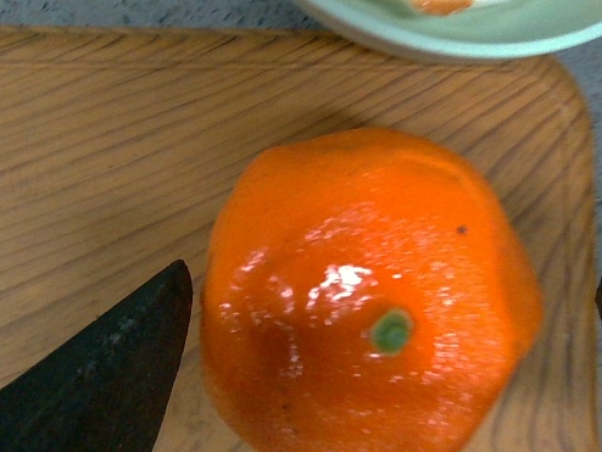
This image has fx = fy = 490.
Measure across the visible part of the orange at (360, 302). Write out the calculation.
Physical span ≈ 6.5 cm
Edge pixels: (202, 302), (541, 302)
Span in pixels = 541 − 202 = 339 px
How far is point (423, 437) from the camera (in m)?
0.083
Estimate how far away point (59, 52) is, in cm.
13.5
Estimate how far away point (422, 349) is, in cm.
8.2
